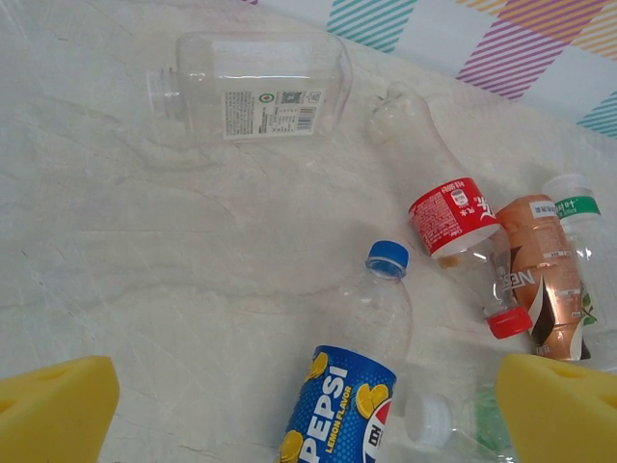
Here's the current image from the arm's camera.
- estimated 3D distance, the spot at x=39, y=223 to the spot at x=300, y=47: 24.9 centimetres.
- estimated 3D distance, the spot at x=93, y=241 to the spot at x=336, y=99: 23.1 centimetres.
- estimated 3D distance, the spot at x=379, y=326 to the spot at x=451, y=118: 27.7 centimetres.
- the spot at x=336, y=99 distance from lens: 33.1 centimetres.
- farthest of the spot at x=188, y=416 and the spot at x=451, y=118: The spot at x=451, y=118.
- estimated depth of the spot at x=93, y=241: 28.8 centimetres.
